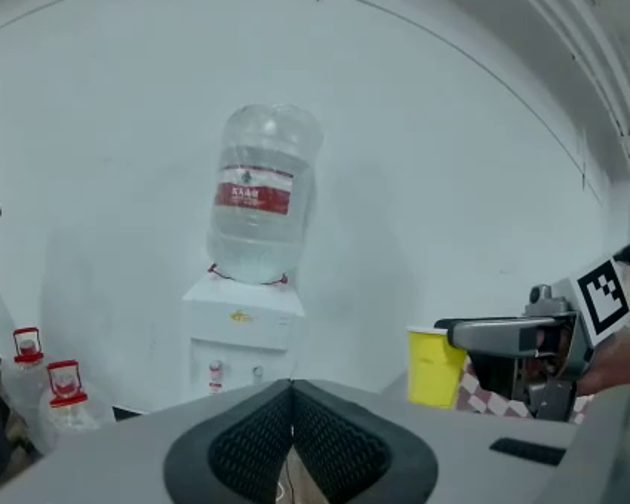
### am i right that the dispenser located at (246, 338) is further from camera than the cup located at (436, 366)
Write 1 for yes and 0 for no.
1

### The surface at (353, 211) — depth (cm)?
79.8 cm.

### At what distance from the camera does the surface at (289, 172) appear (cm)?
50.9 cm.

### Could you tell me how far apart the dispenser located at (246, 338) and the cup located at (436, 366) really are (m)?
0.407 m.

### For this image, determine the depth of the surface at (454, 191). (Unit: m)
0.903 m.

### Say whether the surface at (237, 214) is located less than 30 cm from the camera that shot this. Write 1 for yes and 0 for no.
0

